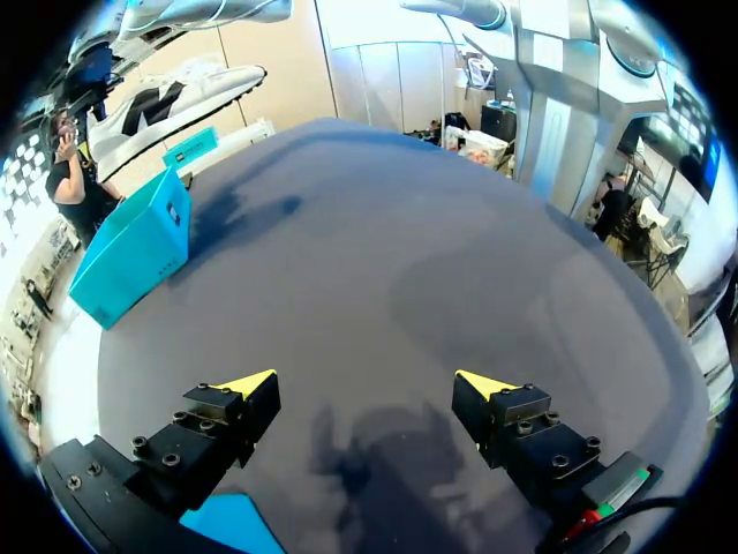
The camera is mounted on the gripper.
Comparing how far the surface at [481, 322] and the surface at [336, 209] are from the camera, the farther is the surface at [336, 209].
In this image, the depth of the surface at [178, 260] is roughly 36.2 cm.
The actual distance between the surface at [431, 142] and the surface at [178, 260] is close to 261.7 cm.
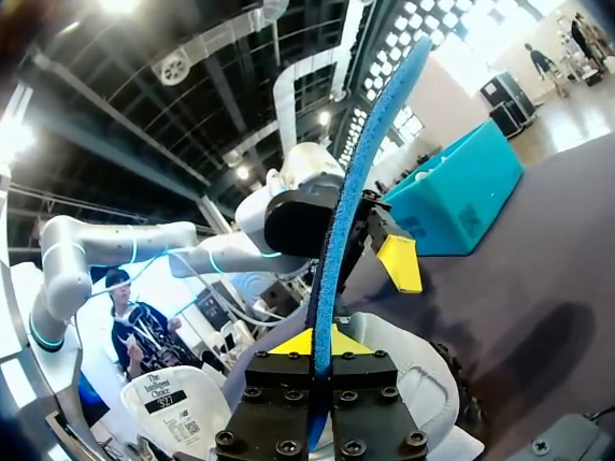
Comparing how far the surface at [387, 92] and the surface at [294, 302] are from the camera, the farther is the surface at [294, 302].
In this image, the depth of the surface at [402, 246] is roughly 14.9 cm.
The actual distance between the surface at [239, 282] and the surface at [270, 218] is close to 318.5 cm.
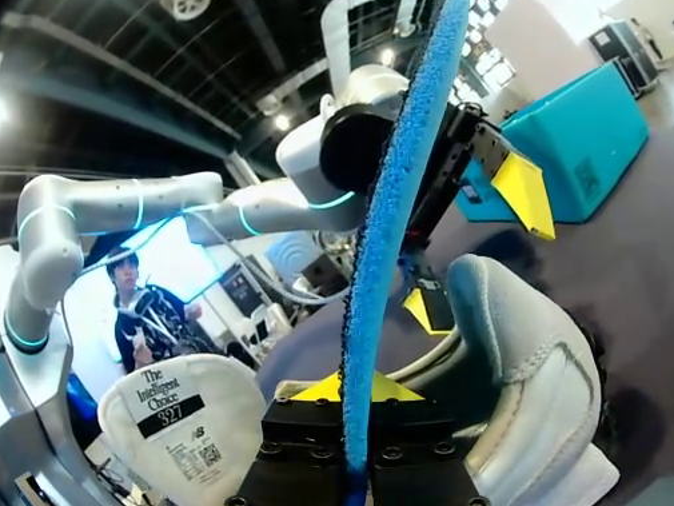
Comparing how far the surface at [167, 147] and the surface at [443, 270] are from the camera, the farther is the surface at [167, 147].
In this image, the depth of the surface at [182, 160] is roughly 516.6 cm.
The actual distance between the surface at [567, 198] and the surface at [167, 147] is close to 595.0 cm.
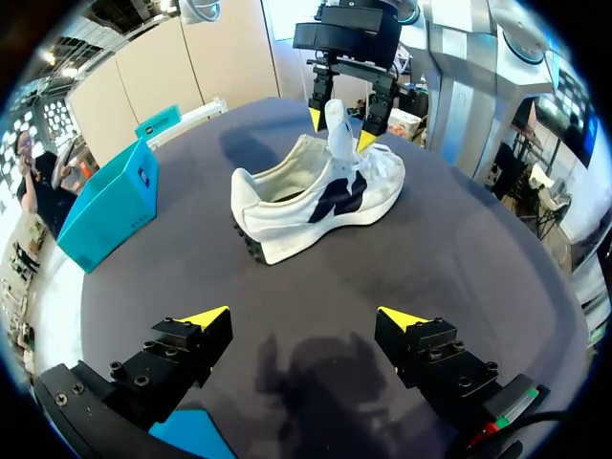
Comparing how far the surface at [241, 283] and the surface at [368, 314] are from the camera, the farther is the surface at [241, 283].
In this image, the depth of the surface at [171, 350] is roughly 5.5 cm.
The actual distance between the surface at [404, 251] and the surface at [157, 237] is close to 45.1 cm.
